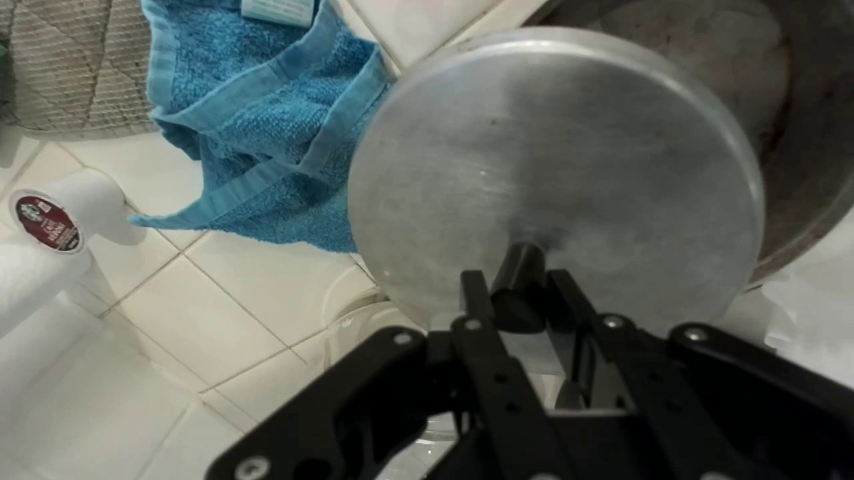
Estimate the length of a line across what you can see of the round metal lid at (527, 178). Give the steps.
Actual span ~ 13.8 cm
Edge pixels: (349, 176), (763, 182)
Span in the image = sqrt((763 - 349)**2 + (182 - 176)**2) = 414 px
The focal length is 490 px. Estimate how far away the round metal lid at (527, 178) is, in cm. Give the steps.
Distance from the camera = focal length * actual span / span in the image = 490 * 13.8 / 414 = 16.3 cm
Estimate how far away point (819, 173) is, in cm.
22.1
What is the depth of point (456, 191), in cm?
17.6
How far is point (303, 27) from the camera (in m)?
0.25
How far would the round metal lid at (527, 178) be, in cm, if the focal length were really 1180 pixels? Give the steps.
Distance from the camera = focal length * actual span / span in the image = 1180 * 13.8 / 414 = 39.3 cm
